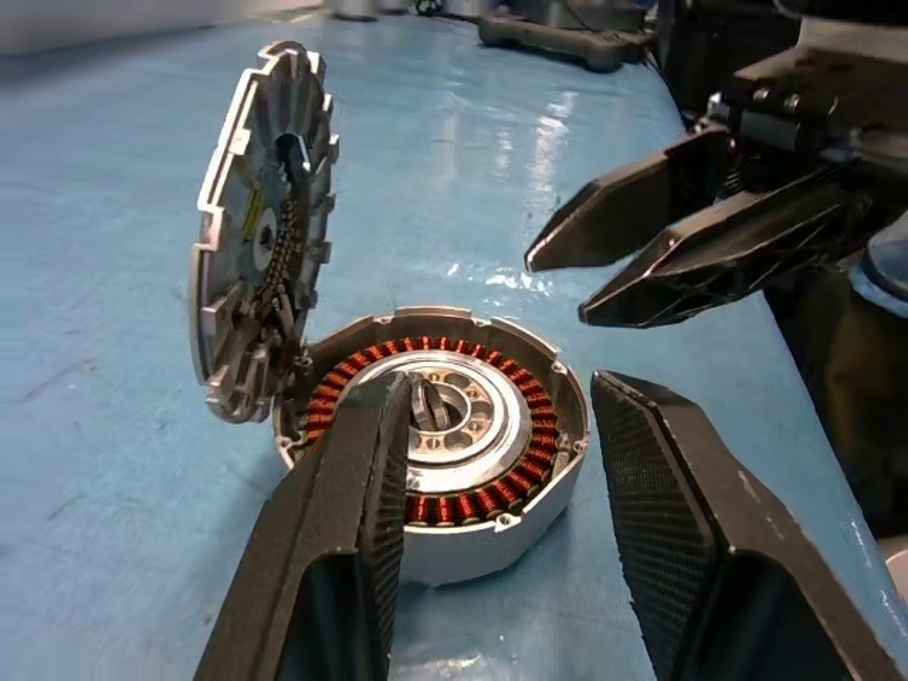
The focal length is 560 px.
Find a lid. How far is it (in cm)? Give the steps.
Position in the image: (266, 199)
Edges: (236, 422), (289, 43)
Apparent size = √((289 − 236)² + (422 − 43)²) = 383 px
True size ≈ 8.5 cm
Distance = focal length × true size ÷ apparent size = 560 × 8.5 ÷ 383 = 12.4 cm
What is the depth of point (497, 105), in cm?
54.6
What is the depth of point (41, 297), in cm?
24.2
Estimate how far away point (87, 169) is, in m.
0.350
